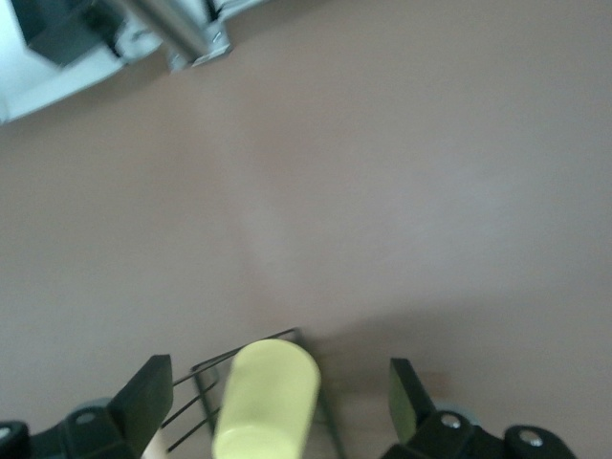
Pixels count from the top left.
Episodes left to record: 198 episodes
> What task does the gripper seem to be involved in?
It seems to be picking up or placing a cup at a wire rack.
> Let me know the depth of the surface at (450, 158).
Estimated at 36.8 cm.
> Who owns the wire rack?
The photo can't show who owns the wire rack.
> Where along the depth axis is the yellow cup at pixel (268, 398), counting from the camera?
It's roughly 25.9 cm from the lens.
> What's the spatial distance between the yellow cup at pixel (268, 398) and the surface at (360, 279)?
16.2 cm
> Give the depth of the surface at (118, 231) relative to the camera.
About 46.3 cm from the camera.
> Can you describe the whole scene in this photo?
A pale yellow-green cup sits by a dark wire rack at the bottom of the view, between two black gripper fingers. Behind them is a plain beige-grey surface with soft shadows. In the upper left corner there is a metal tube with some white and black equipment.
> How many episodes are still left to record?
There are 198 episodes left to record.
